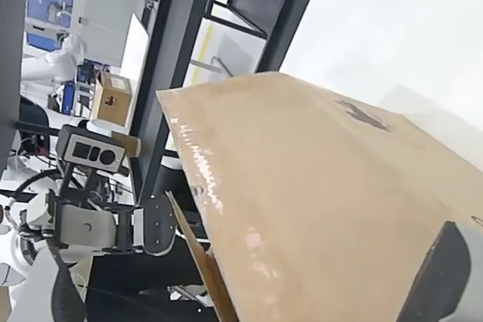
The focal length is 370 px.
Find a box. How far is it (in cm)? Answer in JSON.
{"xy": [113, 93], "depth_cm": 153.7}
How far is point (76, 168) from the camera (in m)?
0.406
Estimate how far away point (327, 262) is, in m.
0.147
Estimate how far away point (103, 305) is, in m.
0.896
